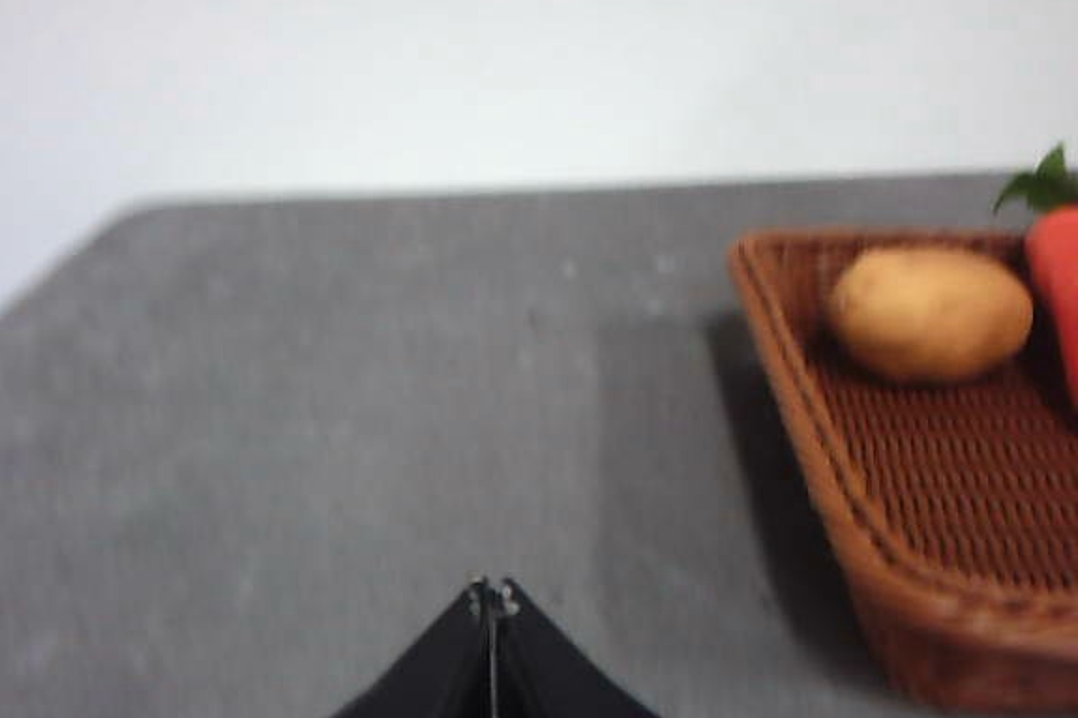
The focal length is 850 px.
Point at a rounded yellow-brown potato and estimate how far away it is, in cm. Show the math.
Location: (921, 314)
Endpoints: (929, 248), (929, 383)
Size in pixels = 383 − 248 = 135 px
True size ≈ 6.0 cm
Distance = focal length × true size ÷ size in pixels = 850 × 6.0 ÷ 135 = 37.8 cm
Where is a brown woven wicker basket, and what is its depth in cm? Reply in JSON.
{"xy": [942, 490], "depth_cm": 32.9}
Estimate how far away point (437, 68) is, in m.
0.685
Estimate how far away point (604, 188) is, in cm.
72.7
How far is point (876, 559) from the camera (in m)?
0.221
